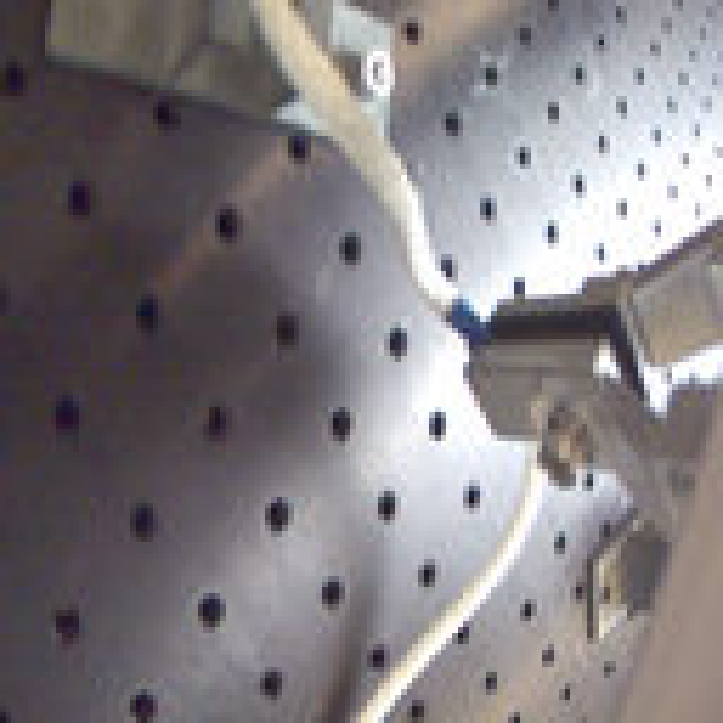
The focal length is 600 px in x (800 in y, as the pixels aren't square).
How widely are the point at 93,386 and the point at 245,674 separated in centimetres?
6.6

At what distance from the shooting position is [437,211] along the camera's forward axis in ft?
0.57

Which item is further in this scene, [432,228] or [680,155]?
[680,155]

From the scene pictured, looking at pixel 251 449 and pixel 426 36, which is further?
pixel 426 36

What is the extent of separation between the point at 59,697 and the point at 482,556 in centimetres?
13.3

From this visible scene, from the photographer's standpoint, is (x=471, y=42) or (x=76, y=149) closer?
(x=76, y=149)

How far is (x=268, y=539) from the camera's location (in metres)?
0.14

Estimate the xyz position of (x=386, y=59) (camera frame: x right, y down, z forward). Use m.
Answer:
(0.005, -0.061, 0.149)

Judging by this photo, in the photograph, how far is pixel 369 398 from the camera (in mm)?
161

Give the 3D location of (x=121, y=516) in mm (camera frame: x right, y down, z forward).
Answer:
(-54, 25, 122)

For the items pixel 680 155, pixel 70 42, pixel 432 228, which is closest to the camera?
pixel 70 42

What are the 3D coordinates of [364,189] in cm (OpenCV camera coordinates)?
(-0.1, -3.6, 15.7)

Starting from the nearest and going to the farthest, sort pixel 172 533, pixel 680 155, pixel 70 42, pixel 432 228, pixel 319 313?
pixel 70 42, pixel 172 533, pixel 319 313, pixel 432 228, pixel 680 155

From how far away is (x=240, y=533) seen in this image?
13.9cm

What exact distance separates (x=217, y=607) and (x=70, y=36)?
10.6cm

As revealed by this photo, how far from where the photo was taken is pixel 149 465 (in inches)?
4.94

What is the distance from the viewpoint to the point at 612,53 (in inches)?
9.10

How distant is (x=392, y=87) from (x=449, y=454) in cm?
8.3

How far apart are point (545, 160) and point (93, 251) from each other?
0.15m

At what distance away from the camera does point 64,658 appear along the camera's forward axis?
0.375ft

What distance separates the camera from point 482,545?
191 mm

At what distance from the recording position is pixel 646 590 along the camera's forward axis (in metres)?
0.24

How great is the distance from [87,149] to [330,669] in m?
0.12
